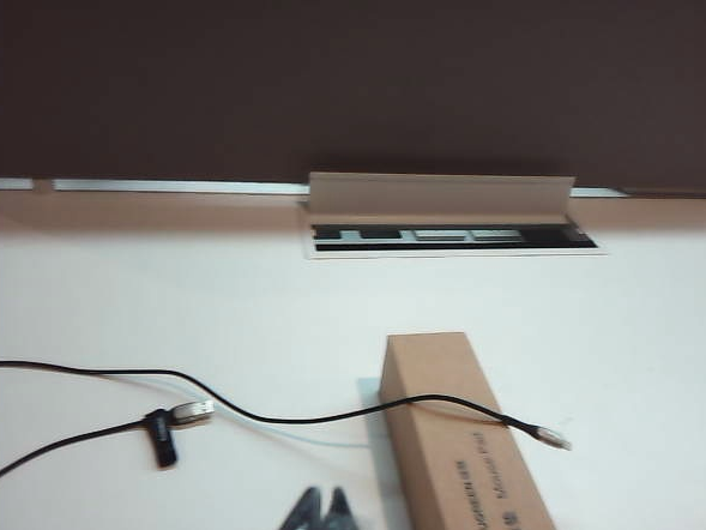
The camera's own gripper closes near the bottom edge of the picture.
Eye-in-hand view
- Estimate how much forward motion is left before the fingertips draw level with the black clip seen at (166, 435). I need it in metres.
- 0.231 m
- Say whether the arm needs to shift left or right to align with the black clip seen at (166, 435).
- left
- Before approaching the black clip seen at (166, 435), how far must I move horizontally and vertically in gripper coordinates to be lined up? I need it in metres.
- left: 0.148 m / down: 0.207 m
